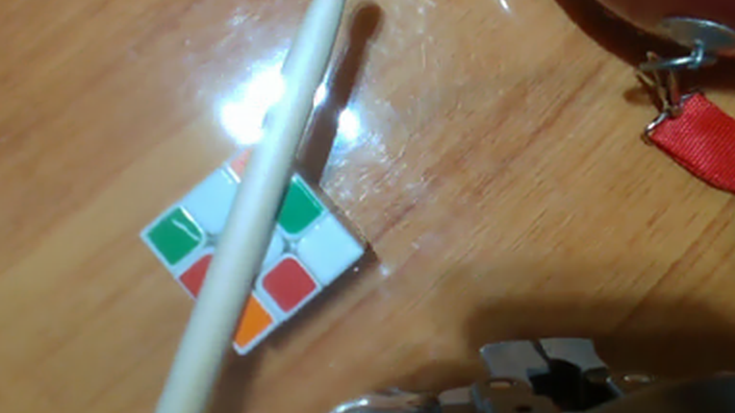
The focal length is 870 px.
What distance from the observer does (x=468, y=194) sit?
0.352 m

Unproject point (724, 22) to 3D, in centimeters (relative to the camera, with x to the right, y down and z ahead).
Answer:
(11.3, -5.8, 27.1)

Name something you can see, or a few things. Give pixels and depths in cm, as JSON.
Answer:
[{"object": "cube", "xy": [289, 281], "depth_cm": 29.7}]

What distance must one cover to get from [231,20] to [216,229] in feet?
0.331

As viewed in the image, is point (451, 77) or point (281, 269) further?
point (451, 77)

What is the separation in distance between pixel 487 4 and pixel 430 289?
118mm

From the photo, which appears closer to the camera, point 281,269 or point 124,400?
point 281,269

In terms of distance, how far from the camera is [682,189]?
35.0cm

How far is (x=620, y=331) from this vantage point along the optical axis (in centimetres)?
35.1

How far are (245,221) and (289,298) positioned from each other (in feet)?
0.103

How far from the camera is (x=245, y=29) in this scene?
35.3 cm

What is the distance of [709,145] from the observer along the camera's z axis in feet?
1.105

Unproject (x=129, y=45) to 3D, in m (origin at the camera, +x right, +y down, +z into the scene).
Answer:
(-0.096, -0.066, 0.354)

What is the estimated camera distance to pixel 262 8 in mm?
353

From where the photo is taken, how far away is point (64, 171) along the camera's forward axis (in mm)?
355

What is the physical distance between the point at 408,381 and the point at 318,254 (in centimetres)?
8.5

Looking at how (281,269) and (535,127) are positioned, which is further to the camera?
(535,127)

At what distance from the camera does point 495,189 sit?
35.2 centimetres
